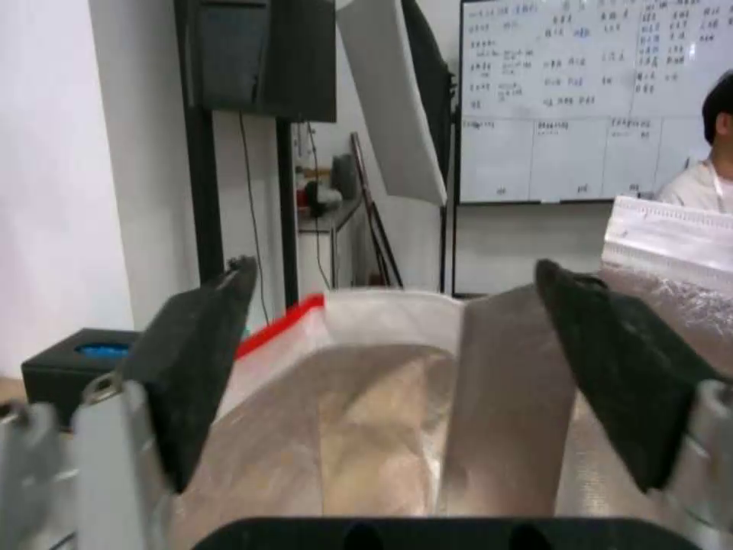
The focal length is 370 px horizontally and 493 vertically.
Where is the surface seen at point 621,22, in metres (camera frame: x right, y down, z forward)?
(1.562, -1.177, 2.255)

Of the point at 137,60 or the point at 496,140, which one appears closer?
the point at 137,60

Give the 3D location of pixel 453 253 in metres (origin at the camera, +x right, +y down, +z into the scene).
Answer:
(0.591, -0.114, 2.562)

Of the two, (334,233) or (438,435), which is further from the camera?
(334,233)

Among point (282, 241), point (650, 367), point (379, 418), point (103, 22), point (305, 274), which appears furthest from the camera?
point (305, 274)

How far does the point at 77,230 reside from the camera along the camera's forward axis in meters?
0.686

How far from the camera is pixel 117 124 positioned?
66.6cm

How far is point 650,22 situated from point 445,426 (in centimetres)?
287.0

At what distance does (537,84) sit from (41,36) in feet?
8.073

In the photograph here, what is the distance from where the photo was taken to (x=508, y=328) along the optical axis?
25.6 cm

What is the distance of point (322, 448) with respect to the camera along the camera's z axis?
0.876 ft

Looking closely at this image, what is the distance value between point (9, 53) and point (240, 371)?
76.6 centimetres

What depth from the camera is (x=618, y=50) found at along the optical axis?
228.4 cm

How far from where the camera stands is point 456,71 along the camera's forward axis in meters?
2.602

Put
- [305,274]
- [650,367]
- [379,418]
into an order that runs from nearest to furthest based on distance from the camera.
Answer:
1. [650,367]
2. [379,418]
3. [305,274]

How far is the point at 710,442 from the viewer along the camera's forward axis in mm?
70

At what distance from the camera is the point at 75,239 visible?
0.690 meters

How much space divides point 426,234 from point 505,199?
60.5cm

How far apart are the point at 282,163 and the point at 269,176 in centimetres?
7.1

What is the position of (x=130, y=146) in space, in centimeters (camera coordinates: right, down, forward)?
(-45.4, -18.5, 69.5)

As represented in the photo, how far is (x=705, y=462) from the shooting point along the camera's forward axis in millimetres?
70

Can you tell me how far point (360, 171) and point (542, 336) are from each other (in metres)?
2.489

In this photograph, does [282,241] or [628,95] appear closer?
[282,241]
